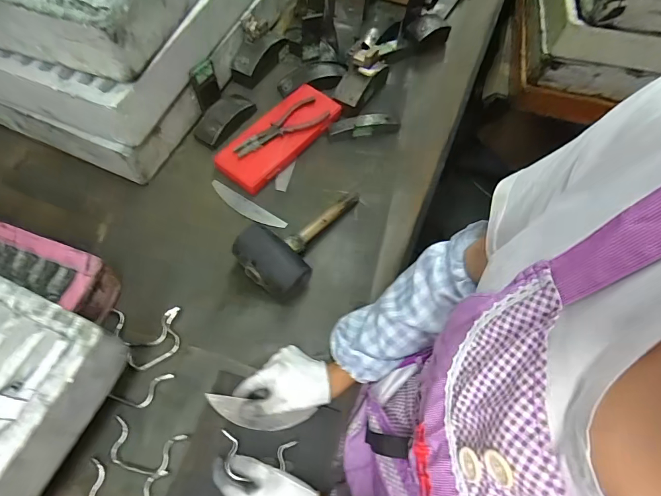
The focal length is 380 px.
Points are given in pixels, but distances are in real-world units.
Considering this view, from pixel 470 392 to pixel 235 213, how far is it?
0.500 meters

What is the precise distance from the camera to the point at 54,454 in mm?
364

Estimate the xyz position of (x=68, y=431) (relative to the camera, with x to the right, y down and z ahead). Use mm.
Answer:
(-269, 189, 372)

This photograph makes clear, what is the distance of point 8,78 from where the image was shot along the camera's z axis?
0.543m

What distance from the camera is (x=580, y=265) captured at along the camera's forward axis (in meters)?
0.226

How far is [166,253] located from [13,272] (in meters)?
0.201

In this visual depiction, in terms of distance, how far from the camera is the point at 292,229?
0.649 meters

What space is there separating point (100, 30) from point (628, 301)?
585 millimetres

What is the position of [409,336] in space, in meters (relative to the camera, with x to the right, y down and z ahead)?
(0.096, 0.109, 0.467)

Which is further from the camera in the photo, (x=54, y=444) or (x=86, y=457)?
(x=86, y=457)

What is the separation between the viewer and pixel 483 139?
163.7 cm

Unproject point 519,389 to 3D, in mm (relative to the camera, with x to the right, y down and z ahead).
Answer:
(104, 78, 214)

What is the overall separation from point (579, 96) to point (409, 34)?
0.581 metres

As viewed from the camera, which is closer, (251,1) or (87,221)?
(87,221)

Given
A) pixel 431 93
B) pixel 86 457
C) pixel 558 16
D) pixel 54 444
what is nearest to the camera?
pixel 54 444

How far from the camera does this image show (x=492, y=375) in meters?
0.240

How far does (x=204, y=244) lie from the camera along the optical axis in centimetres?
60.0

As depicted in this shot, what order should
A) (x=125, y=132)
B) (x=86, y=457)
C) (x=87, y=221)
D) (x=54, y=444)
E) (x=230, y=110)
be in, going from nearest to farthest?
(x=54, y=444) → (x=86, y=457) → (x=125, y=132) → (x=87, y=221) → (x=230, y=110)

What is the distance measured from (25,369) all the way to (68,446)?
0.097 metres

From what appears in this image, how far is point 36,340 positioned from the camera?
39.7 centimetres

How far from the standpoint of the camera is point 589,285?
0.218 metres

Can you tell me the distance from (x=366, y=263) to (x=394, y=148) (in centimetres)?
26.5

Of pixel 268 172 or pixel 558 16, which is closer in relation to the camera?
pixel 268 172
